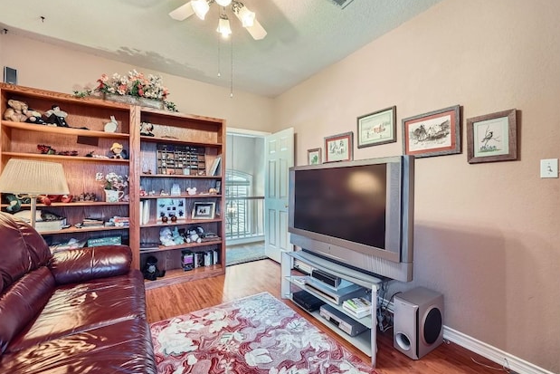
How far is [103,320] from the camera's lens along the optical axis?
1.32m

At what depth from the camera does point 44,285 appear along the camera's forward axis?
1549 millimetres

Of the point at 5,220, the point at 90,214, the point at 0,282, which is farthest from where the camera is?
the point at 90,214

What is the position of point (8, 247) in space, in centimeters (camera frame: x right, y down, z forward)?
(-154, 34, 140)

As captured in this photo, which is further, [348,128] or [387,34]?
[348,128]

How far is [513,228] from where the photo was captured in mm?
1562

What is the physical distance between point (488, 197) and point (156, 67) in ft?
12.0

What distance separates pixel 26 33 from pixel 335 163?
3.27 m

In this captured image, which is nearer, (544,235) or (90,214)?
(544,235)

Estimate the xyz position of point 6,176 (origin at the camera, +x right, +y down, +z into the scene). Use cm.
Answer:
(-194, -8, 175)

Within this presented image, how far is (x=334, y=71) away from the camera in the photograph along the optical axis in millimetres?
2954

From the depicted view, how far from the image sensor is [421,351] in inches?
65.0

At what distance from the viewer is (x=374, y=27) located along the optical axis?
2.25m

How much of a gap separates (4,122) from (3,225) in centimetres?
136

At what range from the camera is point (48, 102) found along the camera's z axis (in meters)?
2.57

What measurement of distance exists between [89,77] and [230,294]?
2.93 metres

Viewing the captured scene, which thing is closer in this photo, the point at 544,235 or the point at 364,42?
the point at 544,235

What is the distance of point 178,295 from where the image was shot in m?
2.61

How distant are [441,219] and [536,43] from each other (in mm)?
1265

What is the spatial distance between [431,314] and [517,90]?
159 cm

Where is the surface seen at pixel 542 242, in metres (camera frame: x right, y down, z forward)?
(1.58, 0.33, 1.45)

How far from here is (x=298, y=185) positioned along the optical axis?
2.46 meters

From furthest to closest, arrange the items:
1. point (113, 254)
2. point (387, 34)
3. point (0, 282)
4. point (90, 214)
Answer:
point (90, 214), point (387, 34), point (113, 254), point (0, 282)
